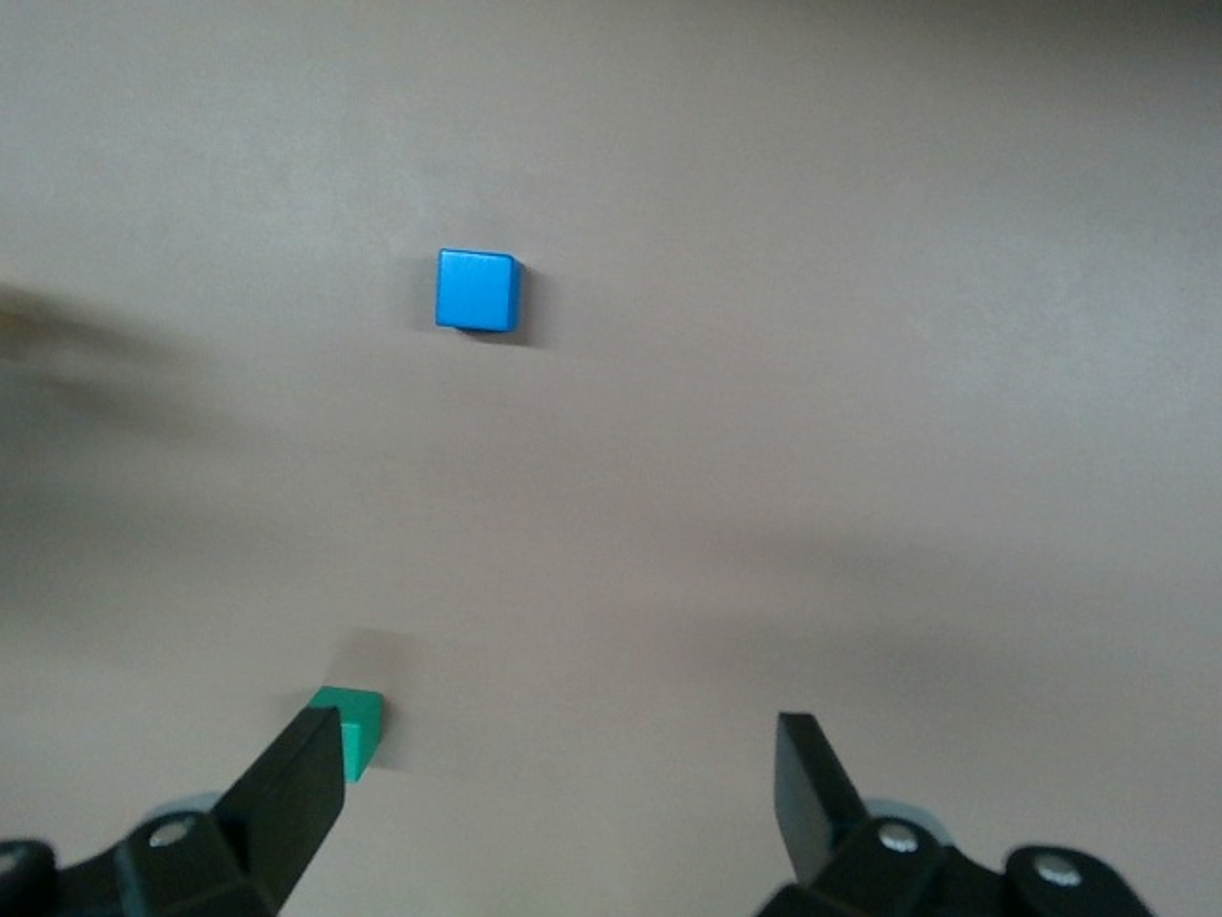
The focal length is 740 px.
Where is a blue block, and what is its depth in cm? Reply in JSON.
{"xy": [478, 281], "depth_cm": 48.6}
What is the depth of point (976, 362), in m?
0.54
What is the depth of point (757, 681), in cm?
58.7
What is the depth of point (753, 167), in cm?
51.9
